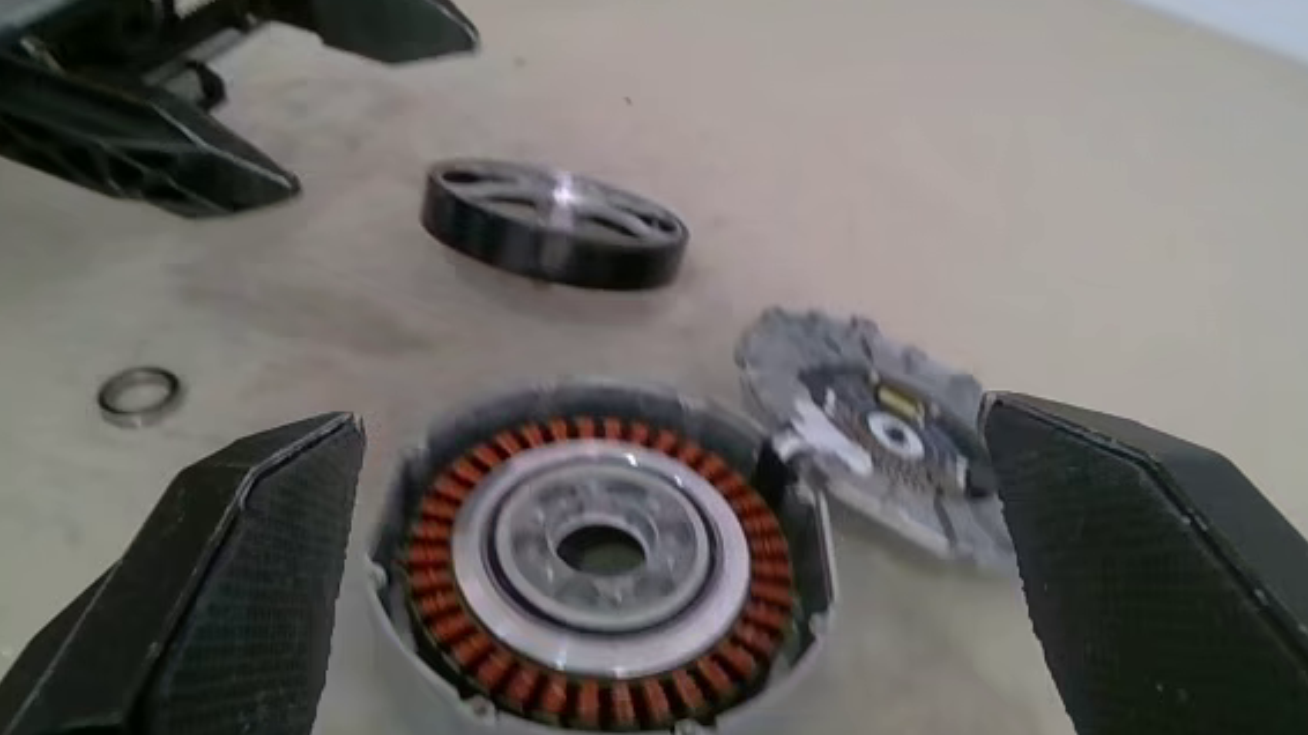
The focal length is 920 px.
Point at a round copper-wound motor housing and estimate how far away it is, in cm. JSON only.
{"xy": [615, 687], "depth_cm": 13.2}
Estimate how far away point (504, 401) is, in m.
0.174
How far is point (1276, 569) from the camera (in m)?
0.062
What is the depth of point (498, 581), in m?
0.145
